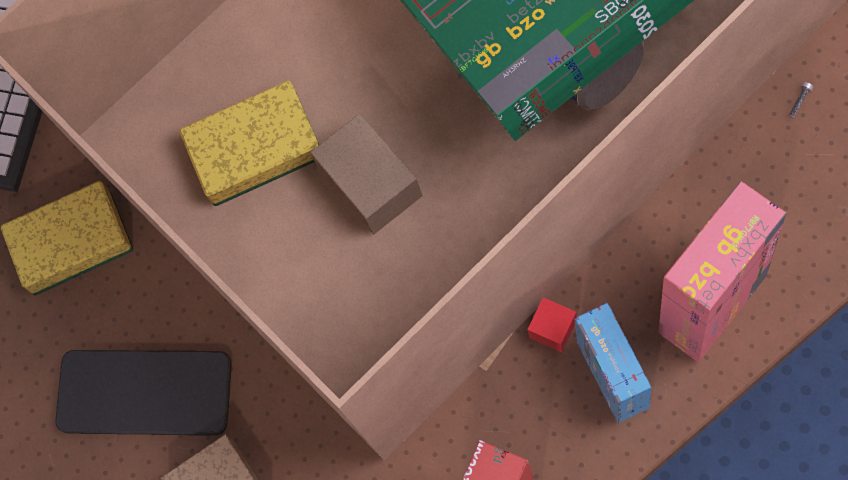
**At what distance from the camera does the box at (719, 271) appear?
(A) 0.60 m (B) 1.14 m**
(B) 1.14 m

**At what distance from the camera does the phone at (144, 392) appear?
(A) 1.33 m (B) 2.19 m**
(A) 1.33 m

**At what distance from the camera does the block at (552, 324) appear?
(A) 1.29 m (B) 0.44 m (C) 0.76 m**
(A) 1.29 m

